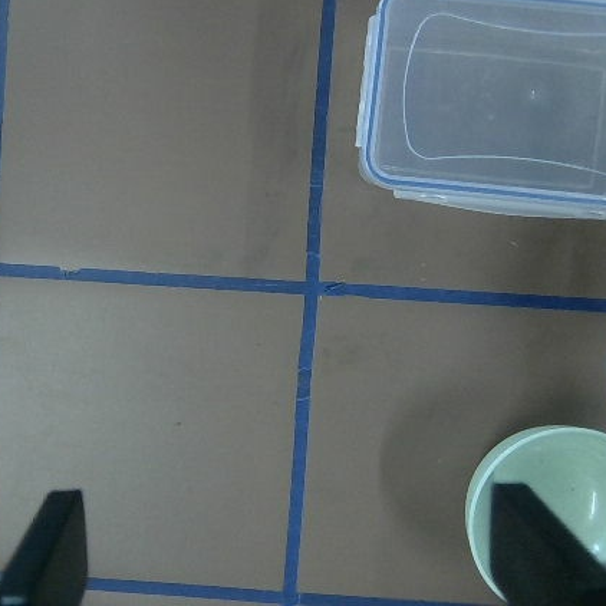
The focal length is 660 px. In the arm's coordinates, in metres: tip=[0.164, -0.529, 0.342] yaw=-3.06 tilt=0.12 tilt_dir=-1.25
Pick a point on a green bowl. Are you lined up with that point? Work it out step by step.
Green bowl: pixel (590, 477)
Where the gripper would land: (265, 347)
Error right in the image ≈ 0.240 m
Error up in the image ≈ -0.099 m
Image right, in the arm's axes = (cos(yaw), sin(yaw)) = (cos(-3.06), sin(-3.06)) = (-0.997, -0.082)
Image up, in the arm's axes = (-sin(yaw), cos(yaw)) = (0.082, -0.997)
Move = error right × image right + error up × image up = 0.240 × (-0.997, -0.082) + (-0.099) × (0.082, -0.997) = (-0.247, 0.079) m
Goal = tip + move = (0.164, -0.529) + (-0.247, 0.079) = (-0.083, -0.450) m
Length of the move = √((-0.247)² + 0.079²) = 0.259 m
Lined up (within 0.02 m)? 0.259 ≥ 0.02, so no
